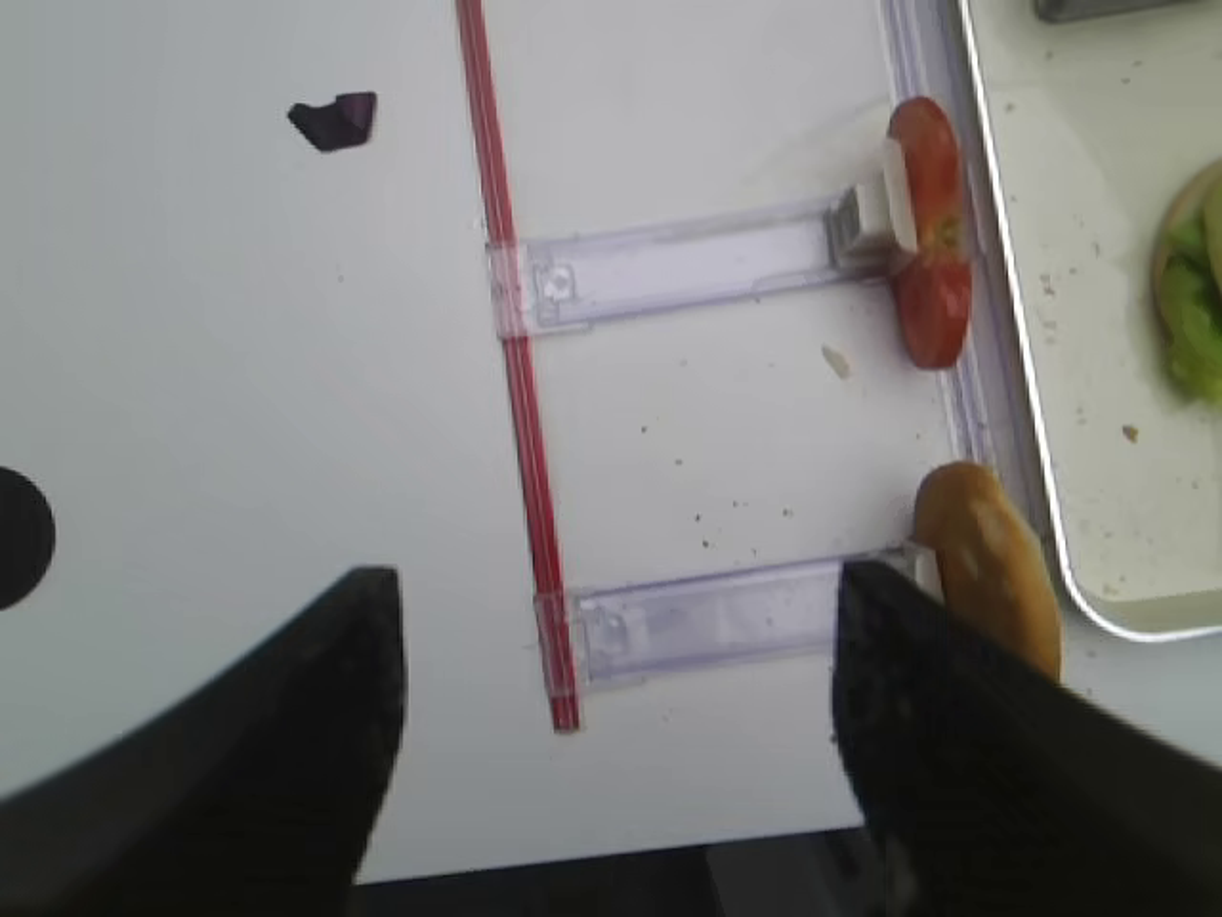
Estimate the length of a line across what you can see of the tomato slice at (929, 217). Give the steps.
Actual size ~ 8.7 cm
Edge pixels: (928, 100), (931, 367)
Size in pixels = sqrt((931 - 928)**2 + (367 - 100)**2) = 267 px
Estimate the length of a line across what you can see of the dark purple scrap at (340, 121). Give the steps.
Actual size ~ 3.0 cm
Edge pixels: (301, 130), (372, 115)
Size in pixels = sqrt((372 - 301)**2 + (130 - 115)**2) = 73 px
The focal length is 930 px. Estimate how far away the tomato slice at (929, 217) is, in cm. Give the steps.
Depth = focal length * actual size / size in pixels = 930 * 8.7 / 267 = 30.3 cm
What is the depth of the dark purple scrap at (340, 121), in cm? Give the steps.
Depth = focal length * actual size / size in pixels = 930 * 3.0 / 73 = 38.2 cm
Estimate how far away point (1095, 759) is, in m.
0.072
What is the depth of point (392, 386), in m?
0.371
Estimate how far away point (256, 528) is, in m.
0.371
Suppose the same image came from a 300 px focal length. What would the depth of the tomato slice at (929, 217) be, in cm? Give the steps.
Depth = focal length * actual size / size in pixels = 300 * 8.7 / 267 = 9.8 cm
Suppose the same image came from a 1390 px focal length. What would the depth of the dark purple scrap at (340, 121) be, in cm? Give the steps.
Depth = focal length * actual size / size in pixels = 1390 * 3.0 / 73 = 57.1 cm
